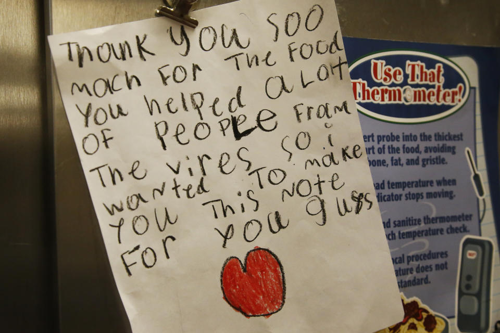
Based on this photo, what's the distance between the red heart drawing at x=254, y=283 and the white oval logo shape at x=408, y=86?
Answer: about 196 millimetres
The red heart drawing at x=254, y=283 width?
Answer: about 49 millimetres
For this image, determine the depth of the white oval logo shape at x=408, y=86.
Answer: about 392 millimetres
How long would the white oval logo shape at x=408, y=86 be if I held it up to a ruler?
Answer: about 93 millimetres
